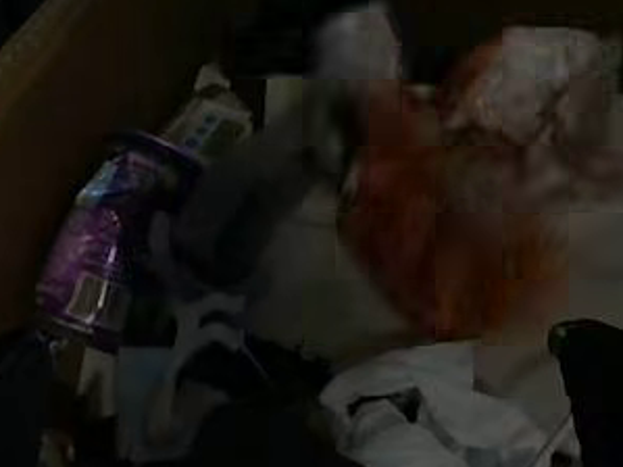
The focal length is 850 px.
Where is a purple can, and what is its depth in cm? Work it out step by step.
Location: (94, 272)
Edge pixels: (68, 332), (158, 141)
Size in the image = √((158 − 68)² + (332 − 141)²) = 211 px
Physical size ≈ 9.7 cm
Depth = focal length × physical size / size in the image = 850 × 9.7 / 211 = 39.1 cm
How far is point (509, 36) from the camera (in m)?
0.39
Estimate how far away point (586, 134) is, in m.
0.39
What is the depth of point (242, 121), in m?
0.48
